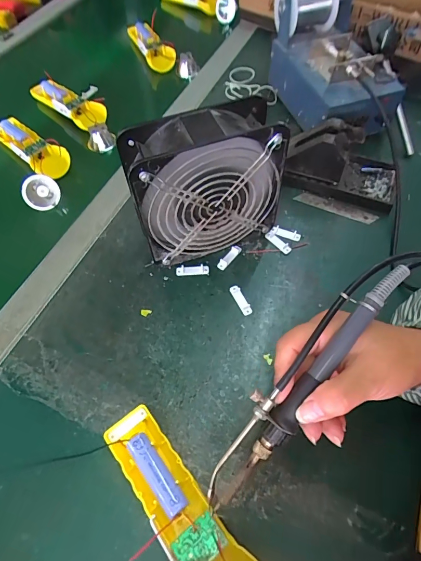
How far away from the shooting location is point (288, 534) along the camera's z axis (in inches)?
10.81

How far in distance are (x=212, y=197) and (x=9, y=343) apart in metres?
0.258

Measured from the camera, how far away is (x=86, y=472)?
0.988ft

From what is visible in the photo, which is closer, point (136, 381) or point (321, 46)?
point (136, 381)

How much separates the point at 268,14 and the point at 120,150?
21.30 inches

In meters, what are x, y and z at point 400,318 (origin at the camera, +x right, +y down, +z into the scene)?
(0.161, 0.032, 0.296)

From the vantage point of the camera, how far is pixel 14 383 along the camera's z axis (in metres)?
0.341

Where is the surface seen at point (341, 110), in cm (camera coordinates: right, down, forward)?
(17.1, -22.3, 45.8)

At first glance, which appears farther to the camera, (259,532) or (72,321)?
(72,321)

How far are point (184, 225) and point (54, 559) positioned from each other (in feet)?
0.988

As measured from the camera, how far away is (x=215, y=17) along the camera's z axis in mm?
793

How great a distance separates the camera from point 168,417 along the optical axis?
1.051 ft

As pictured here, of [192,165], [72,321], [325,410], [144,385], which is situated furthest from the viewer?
[72,321]

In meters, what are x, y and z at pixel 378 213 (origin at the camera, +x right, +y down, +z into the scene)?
(0.210, -0.083, 0.436)

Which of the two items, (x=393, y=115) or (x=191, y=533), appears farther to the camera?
(x=393, y=115)

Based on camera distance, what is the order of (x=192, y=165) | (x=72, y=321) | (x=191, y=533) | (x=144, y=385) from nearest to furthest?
1. (x=191, y=533)
2. (x=192, y=165)
3. (x=144, y=385)
4. (x=72, y=321)

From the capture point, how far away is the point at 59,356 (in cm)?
35.4

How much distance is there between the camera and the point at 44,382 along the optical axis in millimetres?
341

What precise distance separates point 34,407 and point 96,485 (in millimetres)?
94

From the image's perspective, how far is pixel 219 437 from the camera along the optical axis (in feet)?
1.018

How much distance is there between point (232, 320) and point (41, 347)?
19.9cm

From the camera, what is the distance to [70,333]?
0.366m

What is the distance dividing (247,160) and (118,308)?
0.203 metres
